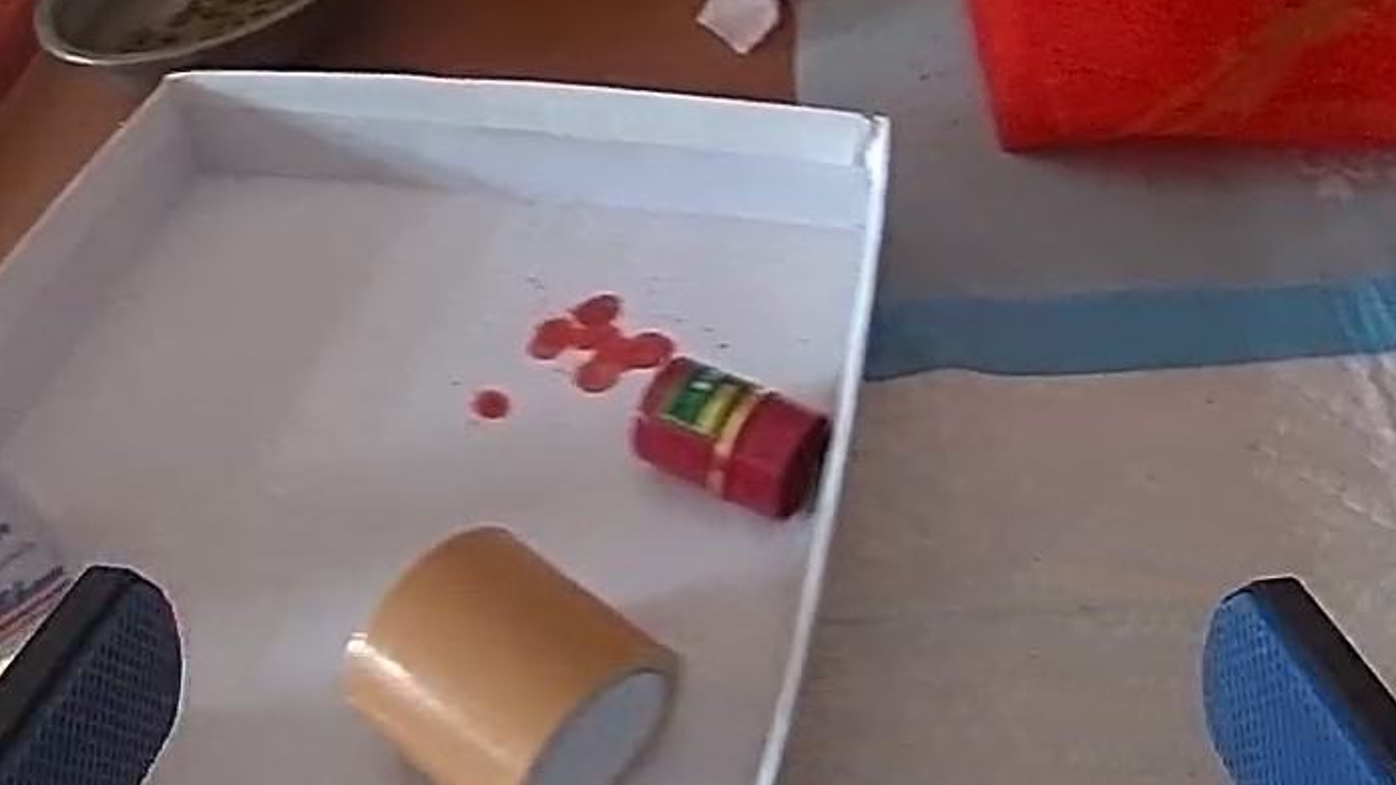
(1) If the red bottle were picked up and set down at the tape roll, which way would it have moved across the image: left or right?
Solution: left
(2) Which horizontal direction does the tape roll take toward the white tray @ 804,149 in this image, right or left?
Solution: right
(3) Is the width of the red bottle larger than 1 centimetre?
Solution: yes
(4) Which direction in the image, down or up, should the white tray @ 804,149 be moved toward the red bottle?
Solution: down
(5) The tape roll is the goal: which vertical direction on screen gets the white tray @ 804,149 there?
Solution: down
